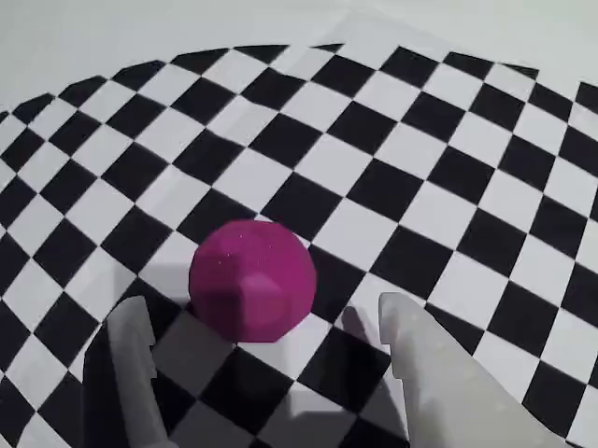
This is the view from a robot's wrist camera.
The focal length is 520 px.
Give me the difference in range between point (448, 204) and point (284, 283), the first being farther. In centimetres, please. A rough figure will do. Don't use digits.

four centimetres

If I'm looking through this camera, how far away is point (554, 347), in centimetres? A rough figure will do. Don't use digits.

fourteen centimetres

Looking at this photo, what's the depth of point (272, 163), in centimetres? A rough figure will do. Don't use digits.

eighteen centimetres

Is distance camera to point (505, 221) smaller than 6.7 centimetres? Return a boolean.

false

